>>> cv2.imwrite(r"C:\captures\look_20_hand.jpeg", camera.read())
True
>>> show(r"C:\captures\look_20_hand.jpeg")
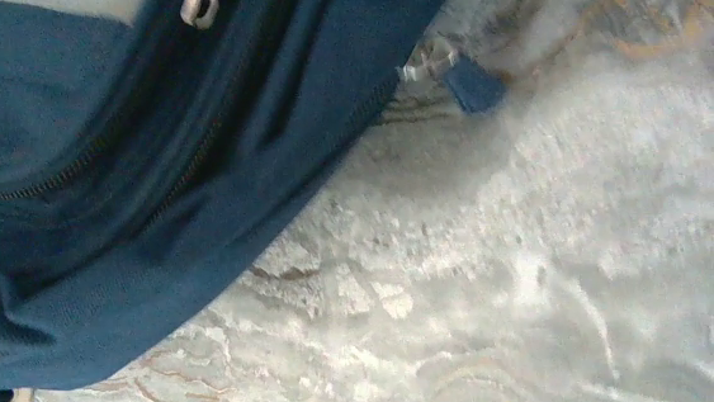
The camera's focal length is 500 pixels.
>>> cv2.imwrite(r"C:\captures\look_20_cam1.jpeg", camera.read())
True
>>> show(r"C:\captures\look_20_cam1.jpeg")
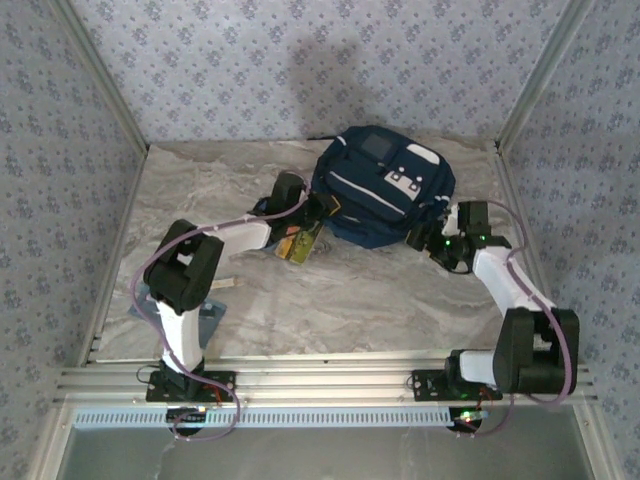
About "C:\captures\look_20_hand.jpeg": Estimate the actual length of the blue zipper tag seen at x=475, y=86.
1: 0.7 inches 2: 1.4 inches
1
